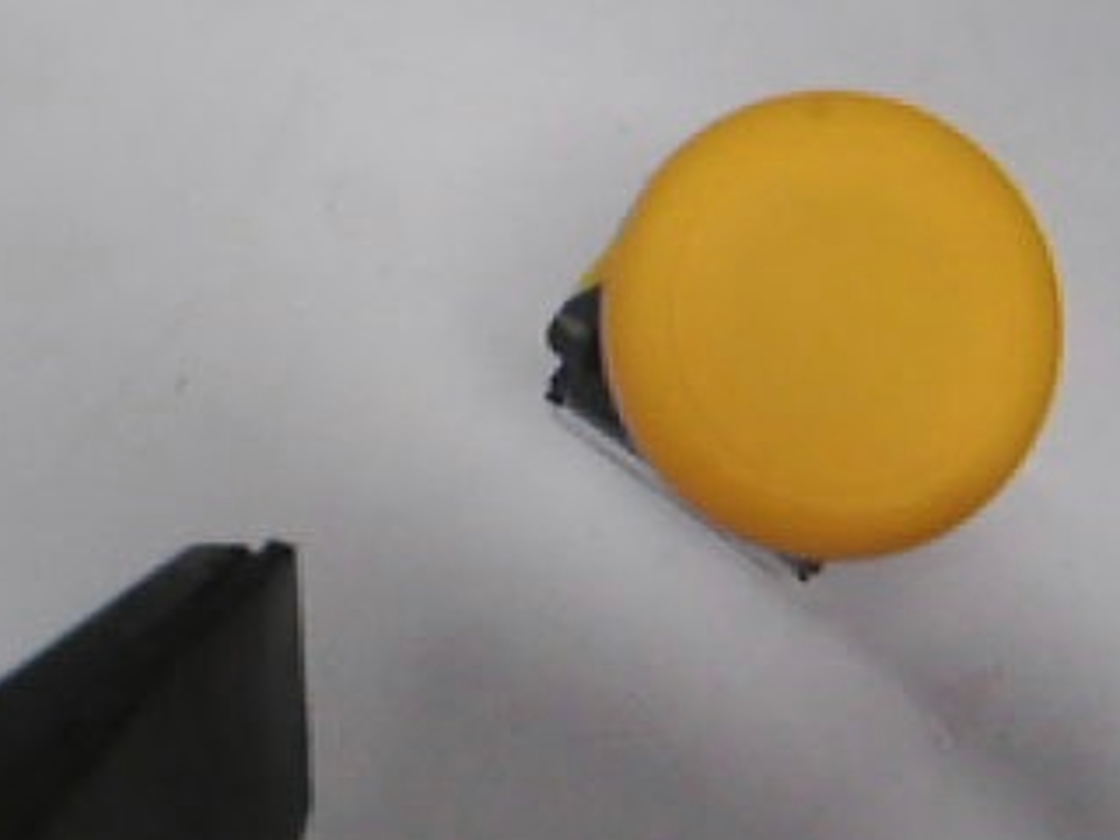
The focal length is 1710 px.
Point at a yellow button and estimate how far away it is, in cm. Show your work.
Position in the image: (834, 309)
Edge pixels: (831, 96), (831, 558)
Span in the image = 558 − 96 = 462 px
Actual span ≈ 3.8 cm
Depth = focal length × actual span ÷ span in the image = 1710 × 3.8 ÷ 462 = 14.1 cm
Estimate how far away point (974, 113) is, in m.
0.224
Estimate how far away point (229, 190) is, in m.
0.208
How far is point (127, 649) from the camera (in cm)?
9.6
